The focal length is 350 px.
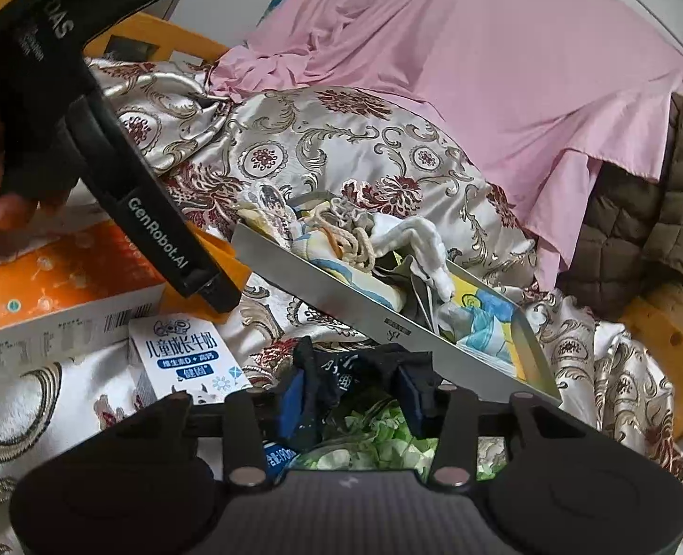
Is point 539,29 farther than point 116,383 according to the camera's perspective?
Yes

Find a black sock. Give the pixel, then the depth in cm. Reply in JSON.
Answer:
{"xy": [333, 378], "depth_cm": 13.7}

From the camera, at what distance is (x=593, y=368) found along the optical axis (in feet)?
1.128

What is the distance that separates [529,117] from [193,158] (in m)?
0.893

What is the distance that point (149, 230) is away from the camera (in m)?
0.108

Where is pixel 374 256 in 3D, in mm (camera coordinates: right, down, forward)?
(30, -19, 320)

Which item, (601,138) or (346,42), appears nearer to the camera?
(601,138)

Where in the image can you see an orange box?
(41, 284)

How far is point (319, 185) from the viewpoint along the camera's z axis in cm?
50.3

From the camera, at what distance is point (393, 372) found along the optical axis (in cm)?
12.9

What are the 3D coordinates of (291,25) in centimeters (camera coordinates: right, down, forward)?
(-16.0, -79.2, 87.8)

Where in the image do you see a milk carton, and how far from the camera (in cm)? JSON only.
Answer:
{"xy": [182, 355], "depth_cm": 16.2}

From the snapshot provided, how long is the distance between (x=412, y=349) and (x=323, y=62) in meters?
0.896

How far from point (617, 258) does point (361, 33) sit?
35.01 inches

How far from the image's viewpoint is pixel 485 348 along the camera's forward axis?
288mm

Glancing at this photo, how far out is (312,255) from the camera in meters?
0.277

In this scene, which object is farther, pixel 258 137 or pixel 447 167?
pixel 447 167

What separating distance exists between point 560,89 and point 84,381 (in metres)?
1.160

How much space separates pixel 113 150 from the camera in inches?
3.39

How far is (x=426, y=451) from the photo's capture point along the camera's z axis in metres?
0.142
